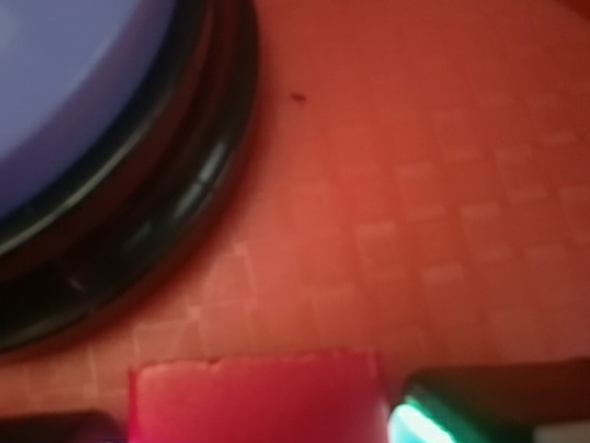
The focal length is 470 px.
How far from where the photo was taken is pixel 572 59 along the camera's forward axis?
0.09 metres

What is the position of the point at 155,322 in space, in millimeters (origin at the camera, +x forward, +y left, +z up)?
(75, 23, -16)

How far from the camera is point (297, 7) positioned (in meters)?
0.10

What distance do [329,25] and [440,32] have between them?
0.02 metres

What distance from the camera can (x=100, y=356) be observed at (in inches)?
2.86

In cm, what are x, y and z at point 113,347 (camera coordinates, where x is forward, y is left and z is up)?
(7.3, 2.9, -2.0)

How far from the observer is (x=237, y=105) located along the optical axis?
0.08m

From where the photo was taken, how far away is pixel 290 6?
9.5 cm

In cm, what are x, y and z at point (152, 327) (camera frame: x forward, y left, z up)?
(7.4, 2.3, -1.7)

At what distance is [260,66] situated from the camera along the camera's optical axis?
0.09 meters

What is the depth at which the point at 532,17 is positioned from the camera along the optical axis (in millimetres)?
96

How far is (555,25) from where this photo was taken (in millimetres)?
95

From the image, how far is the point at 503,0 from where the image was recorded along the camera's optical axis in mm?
97
